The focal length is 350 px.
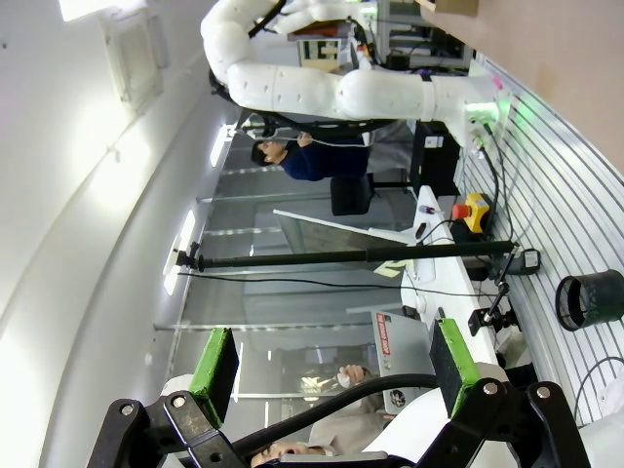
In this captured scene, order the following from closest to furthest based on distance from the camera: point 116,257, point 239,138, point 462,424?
1. point 462,424
2. point 116,257
3. point 239,138

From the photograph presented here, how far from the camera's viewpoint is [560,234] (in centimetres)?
55.1

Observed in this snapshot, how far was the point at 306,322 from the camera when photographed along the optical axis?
3.127 m

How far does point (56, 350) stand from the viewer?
1.511m

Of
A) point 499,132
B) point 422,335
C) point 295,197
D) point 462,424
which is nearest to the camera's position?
point 462,424

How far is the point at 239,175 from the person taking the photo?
14.411ft

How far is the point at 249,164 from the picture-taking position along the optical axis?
454.2cm

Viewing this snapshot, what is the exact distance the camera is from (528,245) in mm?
666

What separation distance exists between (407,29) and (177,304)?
3.010 m

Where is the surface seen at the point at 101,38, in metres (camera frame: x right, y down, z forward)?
(-1.490, -1.451, 1.900)

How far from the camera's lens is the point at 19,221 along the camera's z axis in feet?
4.363

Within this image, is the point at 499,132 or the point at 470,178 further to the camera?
the point at 470,178

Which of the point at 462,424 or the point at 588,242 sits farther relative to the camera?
the point at 588,242

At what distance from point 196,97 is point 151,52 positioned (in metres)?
1.145

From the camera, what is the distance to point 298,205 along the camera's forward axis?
4.171 metres

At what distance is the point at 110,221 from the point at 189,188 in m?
1.592

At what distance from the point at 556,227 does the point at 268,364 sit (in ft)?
8.820

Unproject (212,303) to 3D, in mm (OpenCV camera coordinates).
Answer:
(-935, 569, 3202)

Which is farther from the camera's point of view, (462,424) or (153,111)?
(153,111)

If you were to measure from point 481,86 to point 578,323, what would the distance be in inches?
23.12

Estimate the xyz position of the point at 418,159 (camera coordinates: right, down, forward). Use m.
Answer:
(0.718, -0.561, 2.268)

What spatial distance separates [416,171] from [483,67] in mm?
1622

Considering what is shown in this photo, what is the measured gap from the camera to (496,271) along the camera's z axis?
30.48 inches
